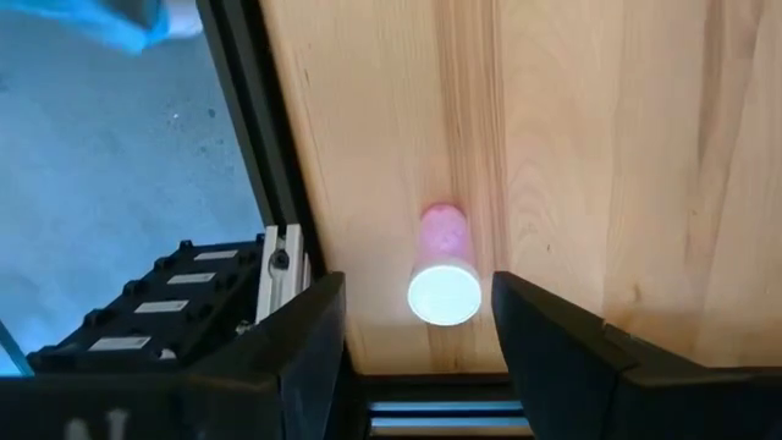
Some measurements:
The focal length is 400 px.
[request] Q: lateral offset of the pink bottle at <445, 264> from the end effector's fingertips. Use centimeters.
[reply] 0.9 right
